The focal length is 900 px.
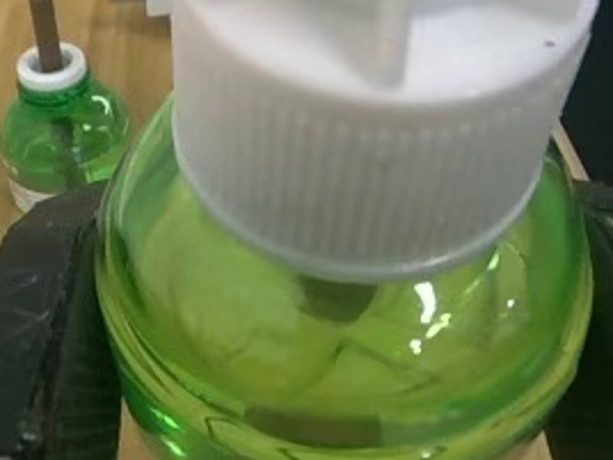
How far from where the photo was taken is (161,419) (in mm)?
72

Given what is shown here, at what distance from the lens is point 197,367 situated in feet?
0.223

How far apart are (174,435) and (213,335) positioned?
0.011 meters

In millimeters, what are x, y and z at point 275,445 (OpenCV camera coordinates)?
(-2, 15, 67)

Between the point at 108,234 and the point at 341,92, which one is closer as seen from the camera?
the point at 341,92

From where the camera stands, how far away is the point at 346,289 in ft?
0.209

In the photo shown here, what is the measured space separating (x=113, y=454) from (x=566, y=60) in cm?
4.9

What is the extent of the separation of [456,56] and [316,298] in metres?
0.020

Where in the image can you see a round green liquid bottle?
[337,362]

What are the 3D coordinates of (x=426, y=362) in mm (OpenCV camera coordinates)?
(8, 9, 67)

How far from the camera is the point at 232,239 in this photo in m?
0.064

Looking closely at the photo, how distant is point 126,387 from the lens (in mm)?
75

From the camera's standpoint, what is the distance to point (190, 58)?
60mm

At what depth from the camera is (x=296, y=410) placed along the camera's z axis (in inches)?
2.62

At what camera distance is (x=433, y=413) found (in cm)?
6.8

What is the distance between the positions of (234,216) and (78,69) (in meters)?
0.227
